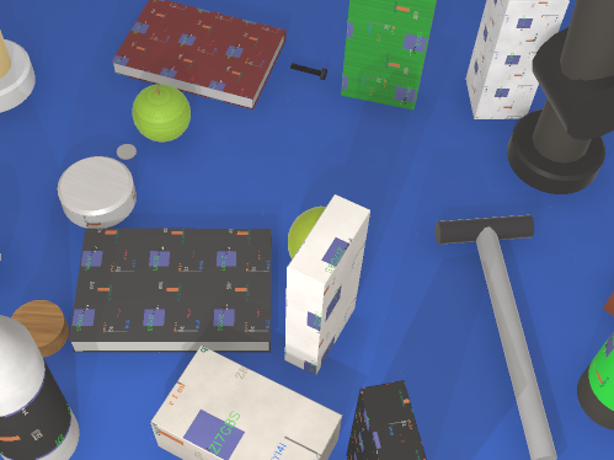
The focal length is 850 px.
[request] In this picture, how far from the camera is the spot at pixel (207,70)?
[reply] roughly 109.8 cm
[request] Tell me how far into the scene the spot at pixel (92,256) sits, measured from the camera.
[reply] roughly 93.0 cm
[request] Using depth, how far is the spot at pixel (207,70) from the spot at pixel (142,81)?
[reply] roughly 8.8 cm
[request] The spot at pixel (546,210) — depth?
[reply] roughly 101.6 cm
[request] Which is closer to the camera if you compare the spot at pixel (187,89) and the spot at pixel (409,388)?
[reply] the spot at pixel (409,388)
